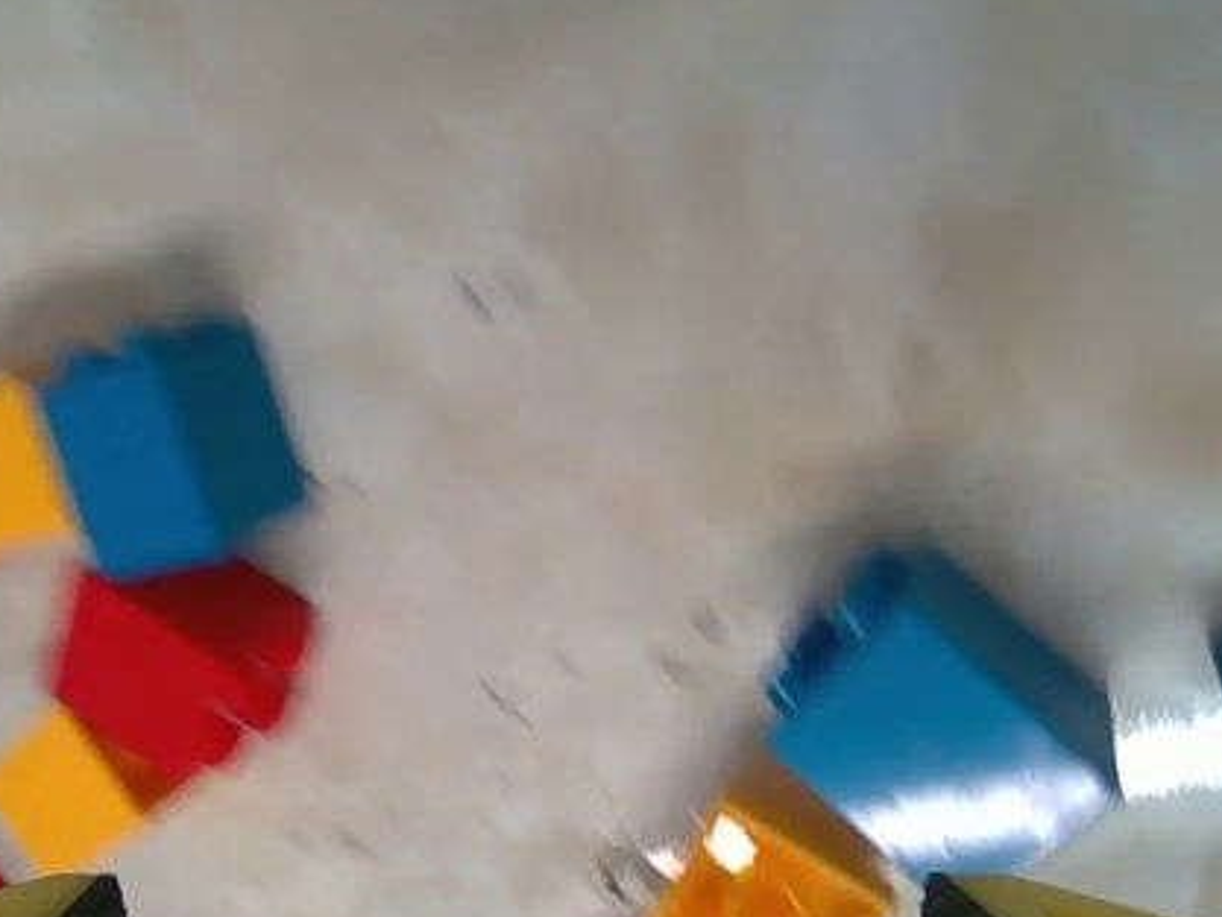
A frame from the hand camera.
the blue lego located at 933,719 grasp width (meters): 0.046
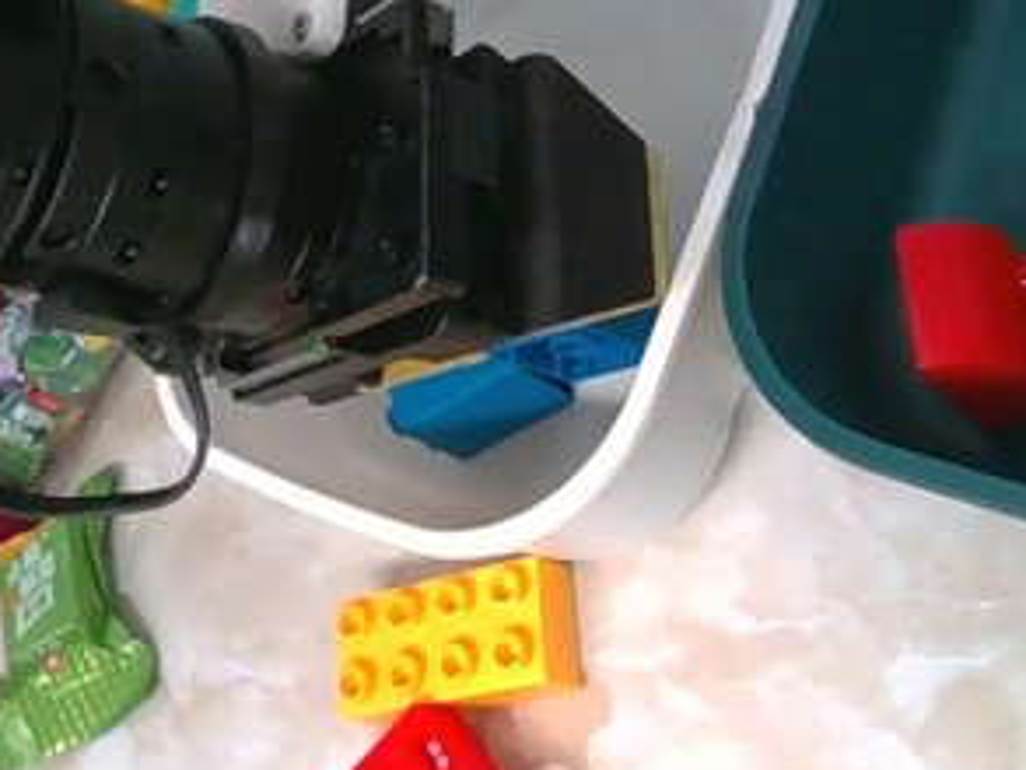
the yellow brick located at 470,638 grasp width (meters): 0.031
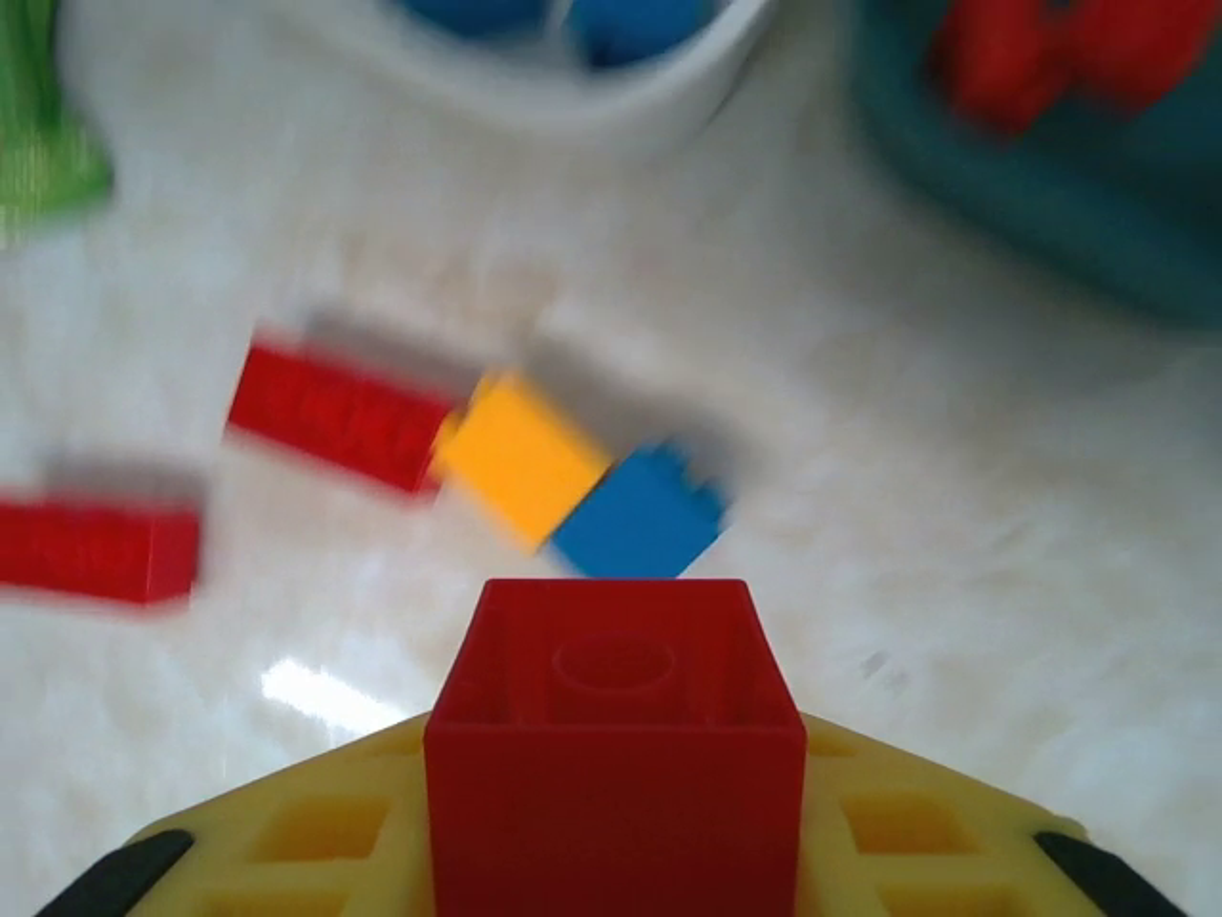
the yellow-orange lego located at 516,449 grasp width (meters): 0.038
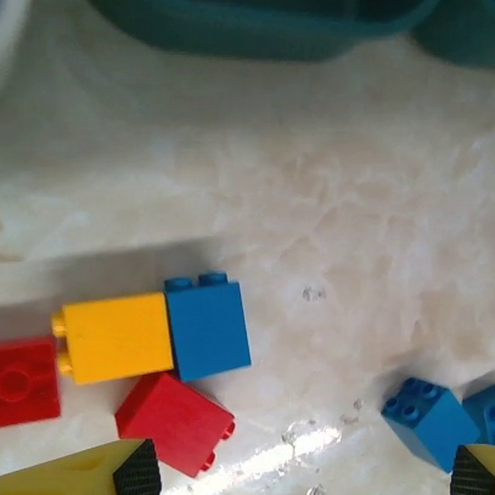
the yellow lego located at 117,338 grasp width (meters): 0.039
